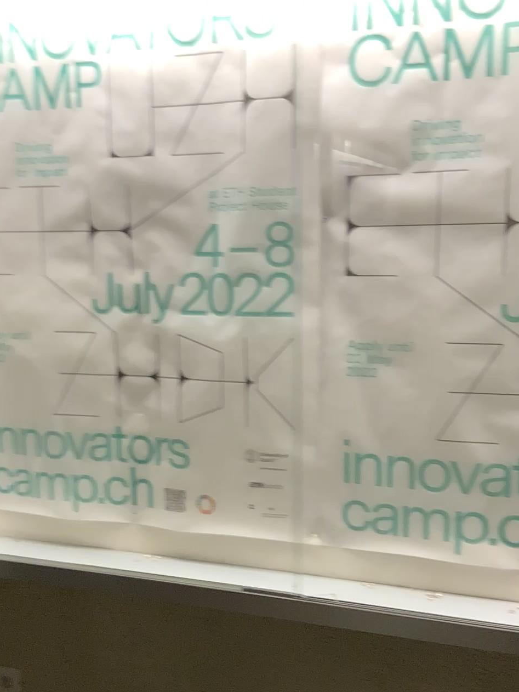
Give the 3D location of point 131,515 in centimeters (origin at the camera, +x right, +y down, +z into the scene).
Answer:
(-31, 41, 212)

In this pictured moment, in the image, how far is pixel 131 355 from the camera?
80.9 inches

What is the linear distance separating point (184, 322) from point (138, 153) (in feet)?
1.28

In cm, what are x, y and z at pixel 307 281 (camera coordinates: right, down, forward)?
(10, -14, 190)

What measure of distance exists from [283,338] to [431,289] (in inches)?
13.2

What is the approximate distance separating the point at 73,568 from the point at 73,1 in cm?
130

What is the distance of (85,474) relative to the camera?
84.2 inches

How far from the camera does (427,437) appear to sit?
1853 millimetres

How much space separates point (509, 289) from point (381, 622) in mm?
749

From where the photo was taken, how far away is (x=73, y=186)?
2.05 m

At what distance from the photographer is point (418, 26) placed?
69.3 inches

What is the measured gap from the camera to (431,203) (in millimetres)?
1790

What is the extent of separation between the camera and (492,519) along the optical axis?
183 cm

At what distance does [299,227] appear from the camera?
189 cm

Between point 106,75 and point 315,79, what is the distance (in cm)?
49

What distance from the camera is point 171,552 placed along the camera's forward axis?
82.3 inches

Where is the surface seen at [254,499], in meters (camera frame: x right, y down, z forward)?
(-0.01, 0.35, 2.00)

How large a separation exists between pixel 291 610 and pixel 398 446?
0.44 meters
